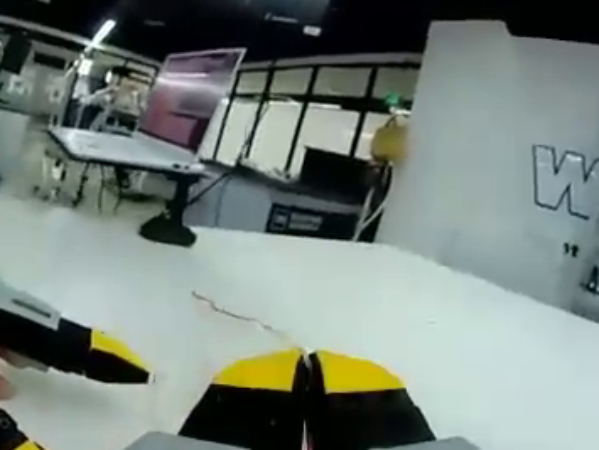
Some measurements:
farther from camera: pixel column 36, row 302 or pixel column 429, row 272?
Pixel column 429, row 272 is more distant.

Along the viewing direction, how far away is pixel column 314, row 78?
It's 443 cm away.

Say which is nearer to the lens: pixel column 88, row 32 or pixel column 215, row 208.
Pixel column 215, row 208, I think.

